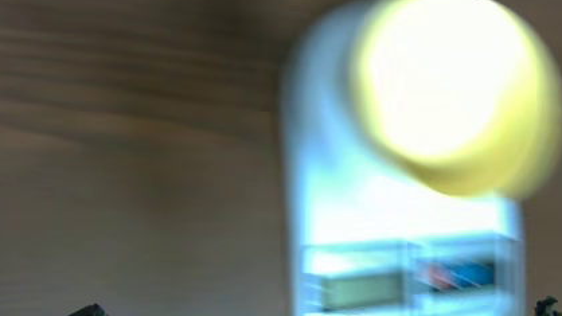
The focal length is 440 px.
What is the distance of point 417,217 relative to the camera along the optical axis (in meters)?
0.271

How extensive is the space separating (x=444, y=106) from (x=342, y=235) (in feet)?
0.338

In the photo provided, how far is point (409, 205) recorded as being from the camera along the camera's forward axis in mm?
271

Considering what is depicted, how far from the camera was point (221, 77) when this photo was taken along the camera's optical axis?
28.8 cm

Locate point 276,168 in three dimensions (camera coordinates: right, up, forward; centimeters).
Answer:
(-0.2, -0.7, 28.4)

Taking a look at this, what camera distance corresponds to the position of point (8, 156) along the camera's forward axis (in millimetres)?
256

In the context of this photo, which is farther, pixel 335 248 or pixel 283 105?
pixel 283 105

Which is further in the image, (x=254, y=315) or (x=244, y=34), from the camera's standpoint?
(x=244, y=34)

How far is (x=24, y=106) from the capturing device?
0.262 m

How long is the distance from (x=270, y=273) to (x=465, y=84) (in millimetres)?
171

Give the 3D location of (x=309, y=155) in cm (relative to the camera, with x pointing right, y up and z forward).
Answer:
(1.8, 0.1, 26.7)

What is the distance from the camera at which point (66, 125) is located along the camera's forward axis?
26.4cm

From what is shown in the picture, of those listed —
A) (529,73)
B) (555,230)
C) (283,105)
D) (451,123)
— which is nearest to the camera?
(529,73)

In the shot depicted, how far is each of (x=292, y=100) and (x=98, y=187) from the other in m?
0.129

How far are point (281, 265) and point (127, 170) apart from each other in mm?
109

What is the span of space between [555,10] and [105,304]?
40.9cm

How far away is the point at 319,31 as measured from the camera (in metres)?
0.301

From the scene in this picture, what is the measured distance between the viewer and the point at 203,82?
28.5cm

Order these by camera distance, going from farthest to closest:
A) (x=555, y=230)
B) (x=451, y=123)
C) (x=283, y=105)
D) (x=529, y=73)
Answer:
1. (x=555, y=230)
2. (x=283, y=105)
3. (x=451, y=123)
4. (x=529, y=73)

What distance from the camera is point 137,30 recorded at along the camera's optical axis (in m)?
0.283

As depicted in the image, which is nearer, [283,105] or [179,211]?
[179,211]

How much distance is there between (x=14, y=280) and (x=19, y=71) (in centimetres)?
11.6

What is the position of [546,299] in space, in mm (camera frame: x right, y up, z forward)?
(199, -106, 303)
